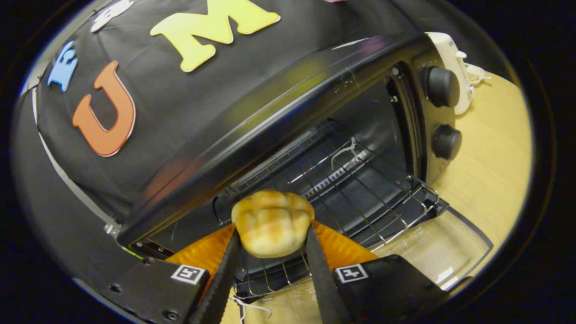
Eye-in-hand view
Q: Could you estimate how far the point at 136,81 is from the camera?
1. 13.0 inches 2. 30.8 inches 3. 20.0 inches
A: 1
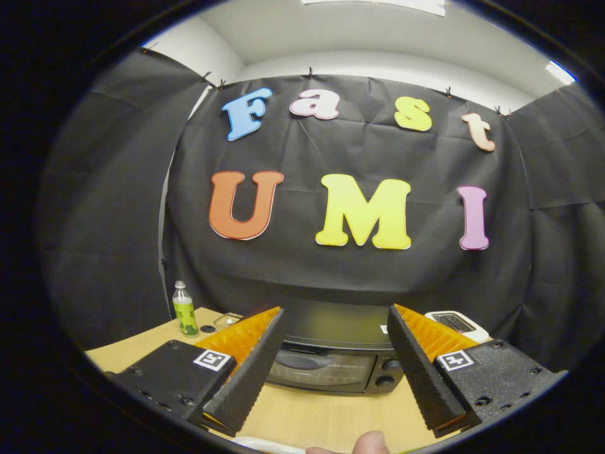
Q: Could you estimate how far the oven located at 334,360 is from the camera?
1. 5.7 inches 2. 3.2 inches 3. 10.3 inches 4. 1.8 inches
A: 3
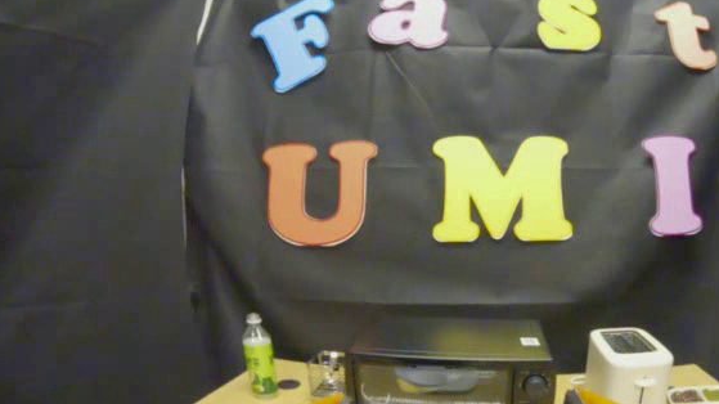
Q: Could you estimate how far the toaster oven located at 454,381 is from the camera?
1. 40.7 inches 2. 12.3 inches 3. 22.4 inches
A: 3
